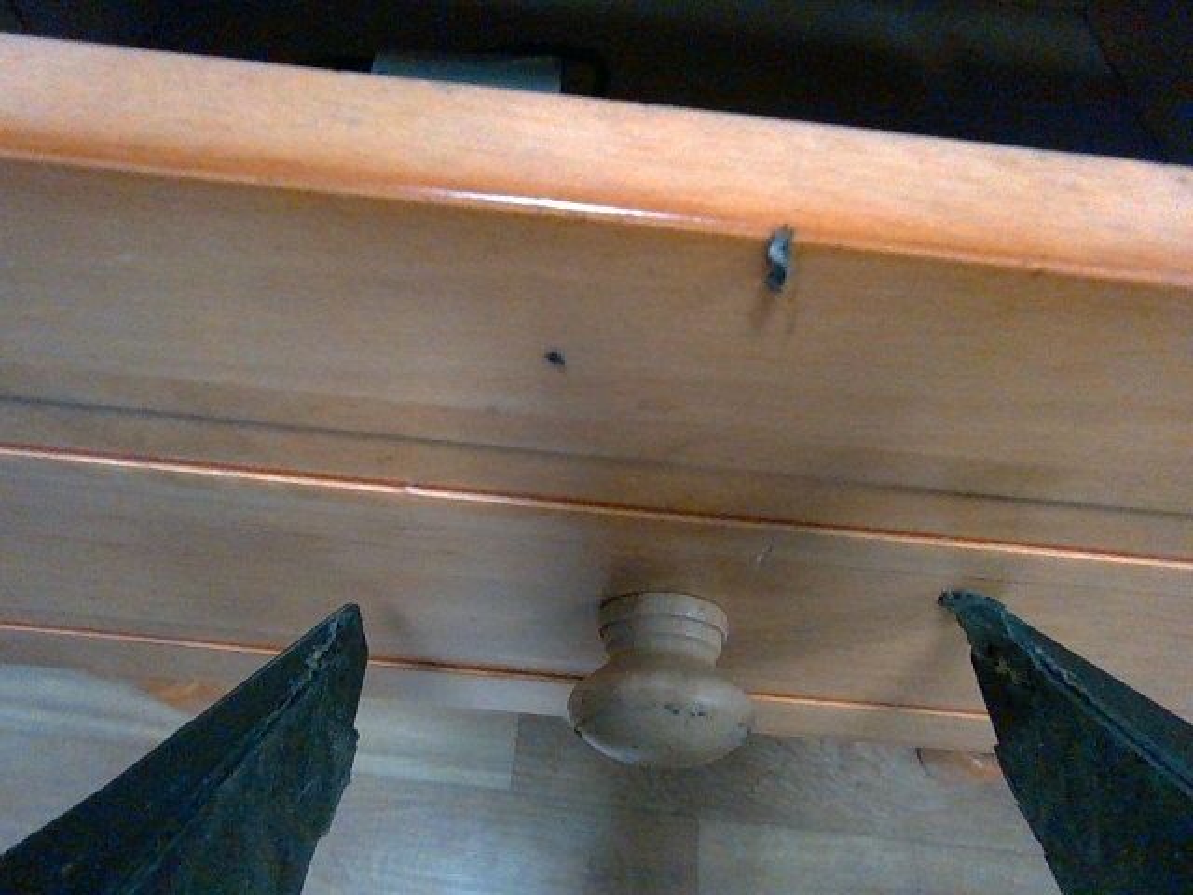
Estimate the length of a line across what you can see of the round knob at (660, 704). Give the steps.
Physical size ~ 2.3 cm
Edge pixels: (660, 592), (660, 767)
Size in pixels = 767 - 592 = 175 px
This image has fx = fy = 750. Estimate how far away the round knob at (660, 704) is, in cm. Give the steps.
Distance = focal length * physical size / size in pixels = 750 * 2.3 / 175 = 9.9 cm
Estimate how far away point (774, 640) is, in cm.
11.2
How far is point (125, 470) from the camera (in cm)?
8.6
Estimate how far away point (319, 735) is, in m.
0.085
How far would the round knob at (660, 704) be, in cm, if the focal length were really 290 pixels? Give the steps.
Distance = focal length * physical size / size in pixels = 290 * 2.3 / 175 = 3.8 cm
